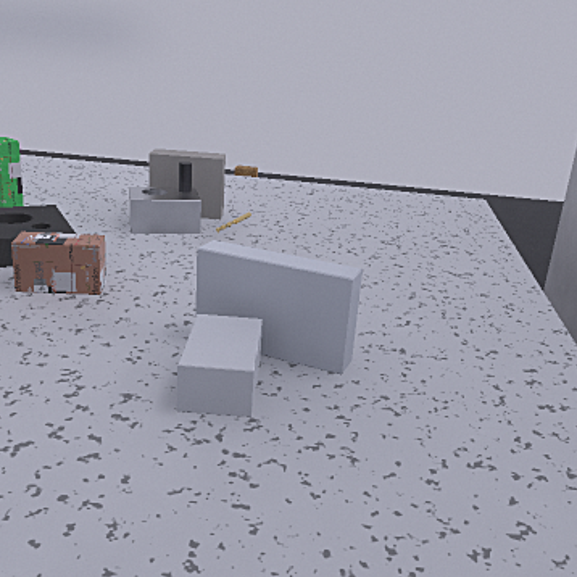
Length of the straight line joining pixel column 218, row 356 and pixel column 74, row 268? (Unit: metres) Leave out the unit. 0.172
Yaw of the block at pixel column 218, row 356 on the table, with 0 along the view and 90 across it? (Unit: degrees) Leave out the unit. 0
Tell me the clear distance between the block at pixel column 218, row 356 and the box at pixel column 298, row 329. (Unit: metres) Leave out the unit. 0.006
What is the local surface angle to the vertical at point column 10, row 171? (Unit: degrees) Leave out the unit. 0
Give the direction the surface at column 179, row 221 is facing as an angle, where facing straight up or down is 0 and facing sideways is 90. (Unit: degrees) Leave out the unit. 90
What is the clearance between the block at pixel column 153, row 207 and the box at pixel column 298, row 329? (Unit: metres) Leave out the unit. 0.205
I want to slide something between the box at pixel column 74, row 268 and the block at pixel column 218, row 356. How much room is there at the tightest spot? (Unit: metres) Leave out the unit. 0.111
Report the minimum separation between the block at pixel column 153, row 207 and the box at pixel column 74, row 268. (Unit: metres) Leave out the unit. 0.123
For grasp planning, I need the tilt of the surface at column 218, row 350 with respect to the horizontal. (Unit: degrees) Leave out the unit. 0
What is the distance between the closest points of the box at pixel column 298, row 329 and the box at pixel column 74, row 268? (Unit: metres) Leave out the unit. 0.090
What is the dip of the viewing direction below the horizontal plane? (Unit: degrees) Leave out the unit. 21
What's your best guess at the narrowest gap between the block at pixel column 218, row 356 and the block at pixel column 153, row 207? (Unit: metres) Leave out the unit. 0.243
